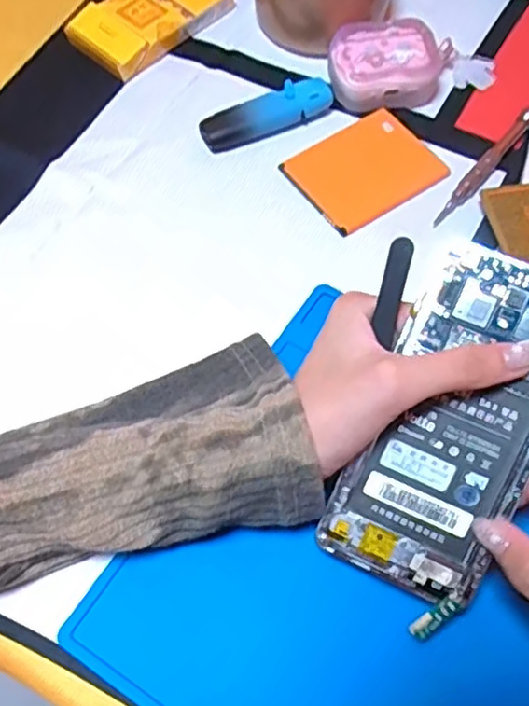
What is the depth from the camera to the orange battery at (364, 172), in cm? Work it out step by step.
Edges: (312, 206), (423, 143)
Actual size parallel to the image plane ≈ 7.6 cm
Size in the image = √((423 − 312)² + (206 − 143)²) = 128 px
Focal length ≈ 660 px
Distance = focal length × actual size / size in the image = 660 × 7.6 / 128 = 39.2 cm
